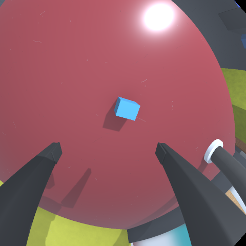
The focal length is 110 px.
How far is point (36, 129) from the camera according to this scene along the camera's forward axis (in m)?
0.173

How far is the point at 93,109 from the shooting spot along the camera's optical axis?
17.9 cm

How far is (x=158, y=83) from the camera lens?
0.586 feet

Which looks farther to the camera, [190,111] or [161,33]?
[190,111]

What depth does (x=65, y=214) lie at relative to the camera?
343mm

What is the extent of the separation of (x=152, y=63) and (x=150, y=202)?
46.2 cm

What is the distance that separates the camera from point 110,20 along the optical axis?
123mm

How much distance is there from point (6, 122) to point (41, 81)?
0.152 metres

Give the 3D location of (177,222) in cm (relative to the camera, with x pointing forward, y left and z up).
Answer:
(38.4, -33.8, -56.0)

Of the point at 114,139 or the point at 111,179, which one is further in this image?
the point at 111,179

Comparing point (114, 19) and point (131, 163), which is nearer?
point (114, 19)

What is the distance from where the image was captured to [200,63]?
173 mm

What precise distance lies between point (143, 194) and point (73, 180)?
231 mm

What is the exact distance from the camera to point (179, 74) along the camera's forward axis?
177 millimetres

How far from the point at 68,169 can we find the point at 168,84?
286 millimetres

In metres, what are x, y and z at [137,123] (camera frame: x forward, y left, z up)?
(0.202, -0.027, -0.001)

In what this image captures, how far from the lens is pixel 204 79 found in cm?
18.8
